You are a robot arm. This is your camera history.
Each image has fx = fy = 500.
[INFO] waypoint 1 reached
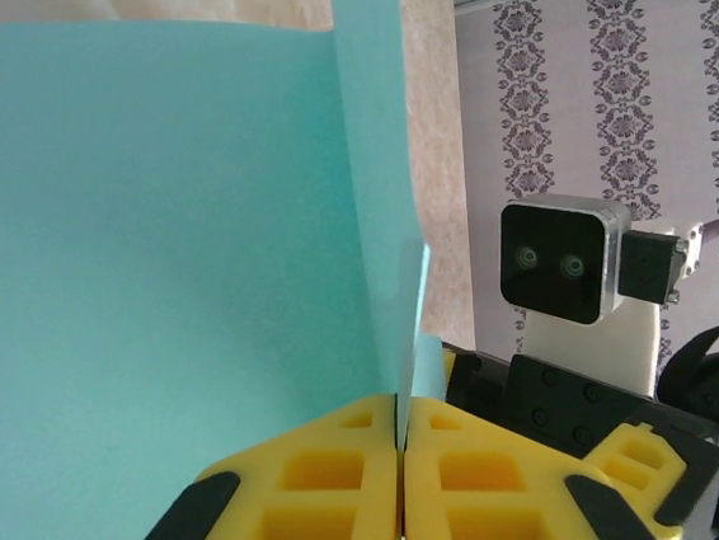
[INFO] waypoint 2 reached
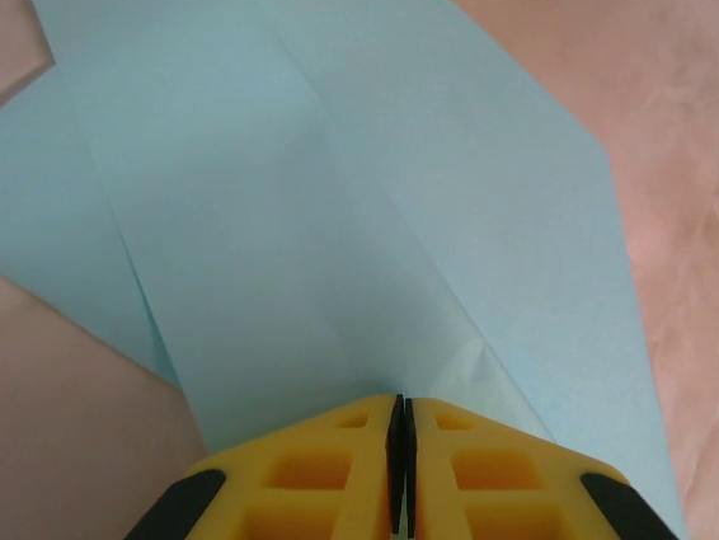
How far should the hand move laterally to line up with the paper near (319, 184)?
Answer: left by 1.6 centimeters
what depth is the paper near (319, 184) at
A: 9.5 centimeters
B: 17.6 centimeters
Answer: A
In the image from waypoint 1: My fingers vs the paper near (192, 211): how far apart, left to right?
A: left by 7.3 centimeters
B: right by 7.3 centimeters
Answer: A
